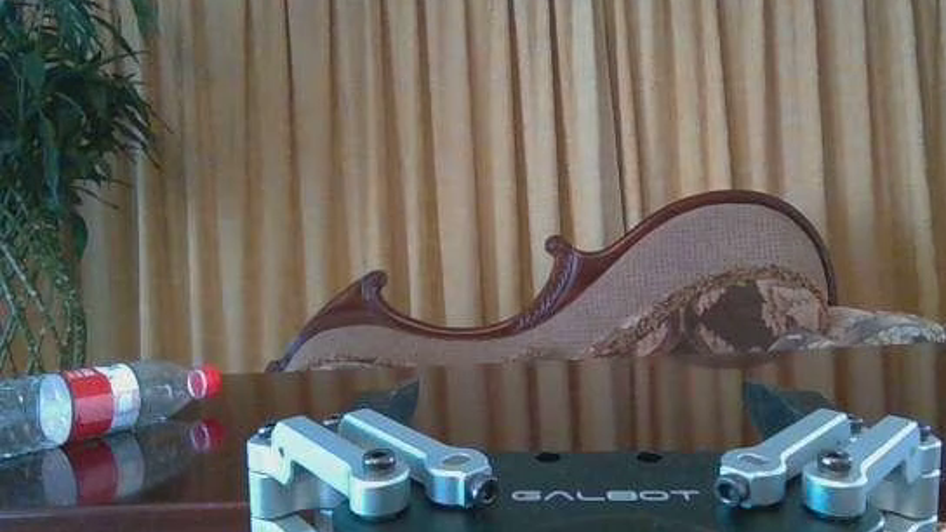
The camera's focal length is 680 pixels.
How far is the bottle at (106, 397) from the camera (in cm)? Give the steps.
Real size ≈ 5.8 cm
Opposite edges: (101, 365), (113, 432)
Apparent size = √((113 − 101)² + (432 − 365)²) = 68 px
Distance from the camera = focal length × real size / apparent size = 680 × 5.8 / 68 = 58.0 cm
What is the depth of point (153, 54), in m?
2.577
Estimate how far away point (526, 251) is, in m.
2.513
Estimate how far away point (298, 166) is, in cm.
256.3
